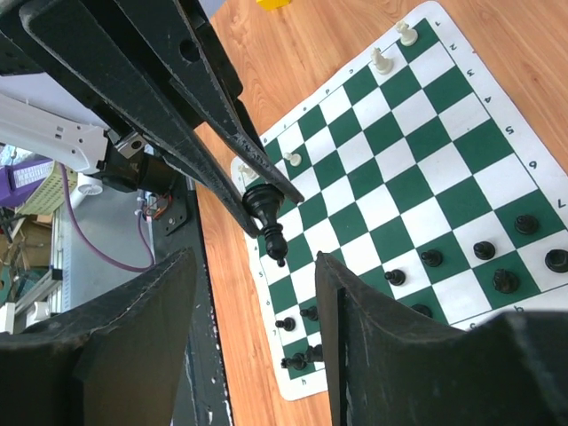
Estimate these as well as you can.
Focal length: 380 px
The surface at (x=22, y=137) and the surface at (x=150, y=47) differ in depth, and the closer of them is the surface at (x=150, y=47).
Going straight from the surface at (x=105, y=24) to the surface at (x=329, y=180) covers 33 centimetres.
In this image, the depth of the surface at (x=105, y=24) is roughly 14 centimetres.
